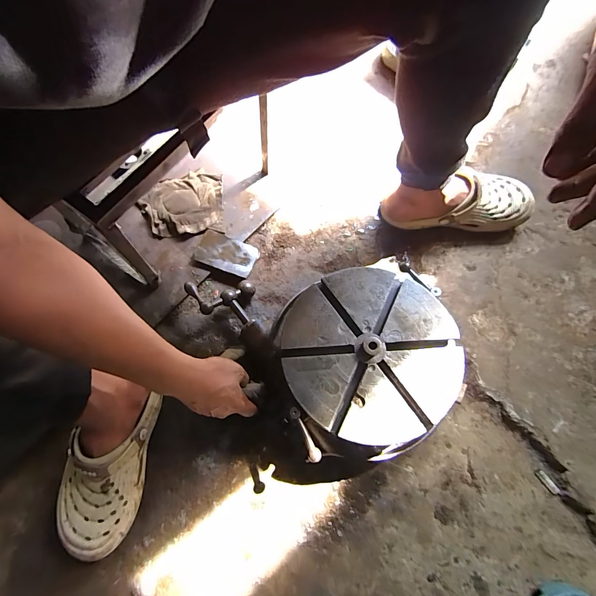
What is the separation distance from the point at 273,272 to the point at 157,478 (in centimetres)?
40.3

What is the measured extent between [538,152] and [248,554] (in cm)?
100.0

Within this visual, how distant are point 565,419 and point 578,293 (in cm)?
23.6

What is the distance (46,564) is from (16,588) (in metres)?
0.049

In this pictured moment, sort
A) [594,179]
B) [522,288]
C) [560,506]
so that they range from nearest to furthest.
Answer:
[594,179] < [560,506] < [522,288]

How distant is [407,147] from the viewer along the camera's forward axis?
462 millimetres

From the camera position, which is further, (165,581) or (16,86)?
(165,581)

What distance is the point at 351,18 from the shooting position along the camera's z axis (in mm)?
330

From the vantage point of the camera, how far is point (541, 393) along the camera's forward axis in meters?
0.561

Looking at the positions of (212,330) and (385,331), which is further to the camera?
(212,330)

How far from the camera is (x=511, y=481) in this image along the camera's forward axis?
536 millimetres

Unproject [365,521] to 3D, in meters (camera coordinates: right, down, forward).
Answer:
(0.102, 0.351, 0.496)

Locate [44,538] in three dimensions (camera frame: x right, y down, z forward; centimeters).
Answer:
(-40.0, 37.8, 46.0)

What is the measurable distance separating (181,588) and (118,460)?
0.223 metres

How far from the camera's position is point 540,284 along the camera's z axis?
62.9 cm

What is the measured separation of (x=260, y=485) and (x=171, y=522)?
0.478ft

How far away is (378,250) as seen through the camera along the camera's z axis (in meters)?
0.658

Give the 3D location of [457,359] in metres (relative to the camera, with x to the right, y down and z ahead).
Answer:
(0.218, 0.087, 0.458)

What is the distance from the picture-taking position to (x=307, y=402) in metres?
0.426

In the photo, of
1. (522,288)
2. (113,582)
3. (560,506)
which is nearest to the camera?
(113,582)

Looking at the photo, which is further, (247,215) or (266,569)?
(247,215)

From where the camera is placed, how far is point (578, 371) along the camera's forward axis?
58.4cm

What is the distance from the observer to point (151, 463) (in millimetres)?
488
